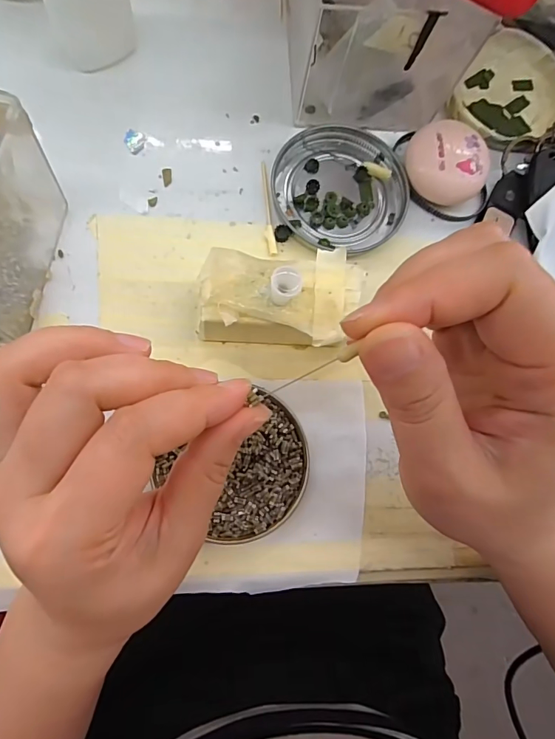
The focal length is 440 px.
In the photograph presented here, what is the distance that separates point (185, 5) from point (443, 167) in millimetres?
191

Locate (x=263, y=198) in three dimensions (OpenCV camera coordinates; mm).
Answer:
(-9, -99, 264)

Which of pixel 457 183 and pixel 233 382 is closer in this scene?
pixel 233 382

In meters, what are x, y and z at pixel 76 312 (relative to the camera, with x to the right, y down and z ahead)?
(-0.109, -0.030, 0.234)

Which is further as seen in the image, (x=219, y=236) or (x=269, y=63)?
(x=269, y=63)

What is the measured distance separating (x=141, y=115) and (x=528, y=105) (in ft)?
0.81

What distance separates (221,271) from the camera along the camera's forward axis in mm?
210

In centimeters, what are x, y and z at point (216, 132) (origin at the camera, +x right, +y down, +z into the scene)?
(-3.7, -14.0, 27.1)

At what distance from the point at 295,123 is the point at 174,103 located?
0.239ft

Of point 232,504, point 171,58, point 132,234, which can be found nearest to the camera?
point 232,504

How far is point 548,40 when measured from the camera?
31.2cm

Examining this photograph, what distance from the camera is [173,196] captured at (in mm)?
257

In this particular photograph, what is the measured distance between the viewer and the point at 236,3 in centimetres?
29.4

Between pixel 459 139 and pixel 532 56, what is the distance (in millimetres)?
108

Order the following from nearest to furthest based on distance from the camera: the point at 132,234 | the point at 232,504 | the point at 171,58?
the point at 232,504, the point at 132,234, the point at 171,58

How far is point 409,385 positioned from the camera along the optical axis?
0.12 meters

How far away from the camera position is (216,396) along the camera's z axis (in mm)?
140

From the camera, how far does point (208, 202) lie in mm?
259

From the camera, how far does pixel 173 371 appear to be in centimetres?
14.2

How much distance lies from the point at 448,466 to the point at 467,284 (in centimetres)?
5.3

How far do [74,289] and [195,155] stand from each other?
0.11 meters

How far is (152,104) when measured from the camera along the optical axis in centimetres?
26.9

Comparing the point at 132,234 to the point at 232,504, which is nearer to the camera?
the point at 232,504
